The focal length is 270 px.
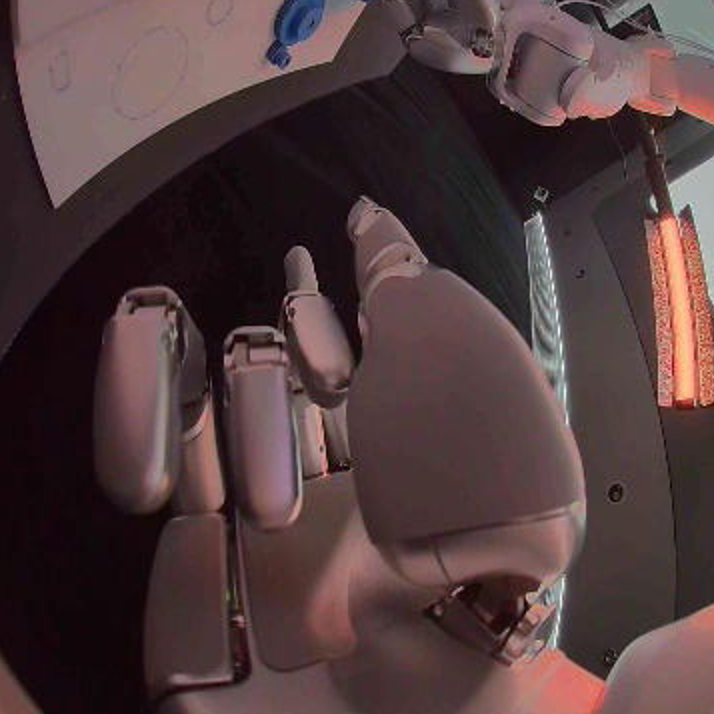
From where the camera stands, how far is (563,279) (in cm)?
164.0

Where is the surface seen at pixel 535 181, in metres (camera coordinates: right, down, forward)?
(1.645, -1.259, 1.919)

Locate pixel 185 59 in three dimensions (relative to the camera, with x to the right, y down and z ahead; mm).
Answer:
(-134, -170, 126)

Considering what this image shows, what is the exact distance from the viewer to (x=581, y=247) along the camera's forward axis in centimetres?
157.8

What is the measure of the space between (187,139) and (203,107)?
0.119ft

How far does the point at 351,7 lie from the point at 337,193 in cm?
39.7

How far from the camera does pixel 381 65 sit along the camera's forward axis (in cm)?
49.8

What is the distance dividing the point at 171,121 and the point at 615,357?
1935 mm

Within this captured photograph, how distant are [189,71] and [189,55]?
0.58 inches

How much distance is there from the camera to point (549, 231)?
190.8cm

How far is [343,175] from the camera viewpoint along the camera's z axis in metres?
0.643

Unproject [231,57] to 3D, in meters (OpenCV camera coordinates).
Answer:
(-0.118, -0.208, 0.164)

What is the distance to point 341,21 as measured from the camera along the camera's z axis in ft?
0.774

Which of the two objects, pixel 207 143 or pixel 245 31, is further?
pixel 207 143

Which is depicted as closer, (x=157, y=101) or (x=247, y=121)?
(x=157, y=101)

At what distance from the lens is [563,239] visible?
1.757m

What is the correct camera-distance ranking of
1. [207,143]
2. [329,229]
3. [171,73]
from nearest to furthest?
1. [171,73]
2. [207,143]
3. [329,229]

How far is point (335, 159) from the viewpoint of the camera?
0.625m

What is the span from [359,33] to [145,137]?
1.155 ft

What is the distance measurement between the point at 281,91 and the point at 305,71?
0.045 m

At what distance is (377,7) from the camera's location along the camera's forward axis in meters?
0.262

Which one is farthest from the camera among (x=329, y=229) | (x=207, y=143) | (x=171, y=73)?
(x=329, y=229)

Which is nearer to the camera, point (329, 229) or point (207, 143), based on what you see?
point (207, 143)
